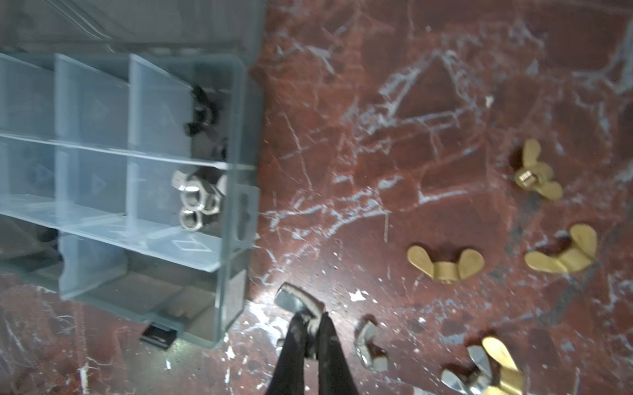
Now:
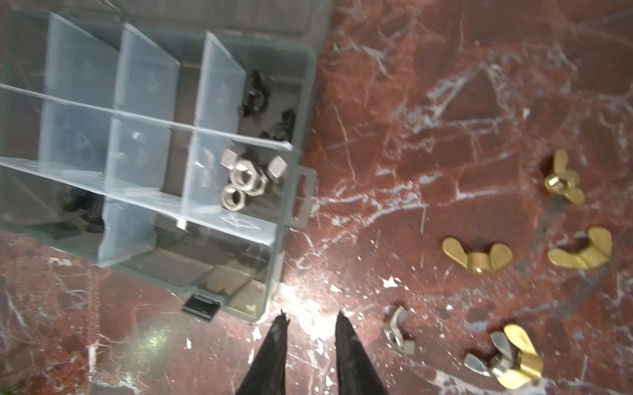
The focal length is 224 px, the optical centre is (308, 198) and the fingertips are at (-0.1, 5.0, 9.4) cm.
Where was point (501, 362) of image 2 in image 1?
[478, 379]
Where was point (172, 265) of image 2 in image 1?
[141, 289]
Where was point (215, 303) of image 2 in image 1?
[172, 331]
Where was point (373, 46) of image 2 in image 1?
[318, 45]
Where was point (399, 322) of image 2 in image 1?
[367, 338]
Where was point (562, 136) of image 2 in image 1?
[533, 124]
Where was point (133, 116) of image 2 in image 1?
[73, 147]
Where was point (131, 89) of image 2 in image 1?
[70, 119]
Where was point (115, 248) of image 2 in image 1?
[78, 278]
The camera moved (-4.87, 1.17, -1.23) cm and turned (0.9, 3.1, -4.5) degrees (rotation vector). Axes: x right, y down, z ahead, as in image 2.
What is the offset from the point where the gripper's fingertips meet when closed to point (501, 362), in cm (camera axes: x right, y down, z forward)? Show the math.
Match in image 1: (478, 379)
Lens distortion: small
With the camera's turn undone = (478, 379) rotated by (-0.9, -3.1, 4.5) degrees = (447, 390)
Disparity in x = 447 - 501 = -54 px
Pixels from centre = 447 - 308 = 139 px
Depth = (focal length × move right - pixels from centre × move ahead) / disparity = (224 × (-4.87) - 139 × (-1.23)) / (-54) = (-1090.88 - (-170.97)) / (-54) = -919.91 / (-54) = 17.0 cm
Right of the camera ≈ 14.8 cm
Down from the camera ≈ 11.7 cm
From the fingertips = (right, down, depth) - fingertips = (14.8, 11.7, 17.0) - (-0.1, 5.0, 9.4) = (14.9, 6.7, 7.6) cm
Between the fingers? no
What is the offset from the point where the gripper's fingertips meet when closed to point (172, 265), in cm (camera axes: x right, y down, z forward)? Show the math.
Match in image 1: (141, 289)
Lens distortion: small
With the camera's turn undone = (141, 289) rotated by (-0.9, -3.1, 4.5) degrees = (113, 283)
Disparity in x = 113 - 172 = -59 px
Pixels from centre = 113 - 308 = -195 px
Depth = (focal length × move right - pixels from centre × move ahead) / disparity = (224 × (-4.87) - (-195) × (-1.23)) / (-59) = (-1090.88 - 239.85) / (-59) = -1330.73 / (-59) = 22.6 cm
Right of the camera ≈ -13.8 cm
Down from the camera ≈ 6.2 cm
From the fingertips = (right, down, depth) - fingertips = (-13.8, 6.2, 22.6) - (-0.1, 5.0, 9.4) = (-13.7, 1.2, 13.2) cm
Between the fingers? no
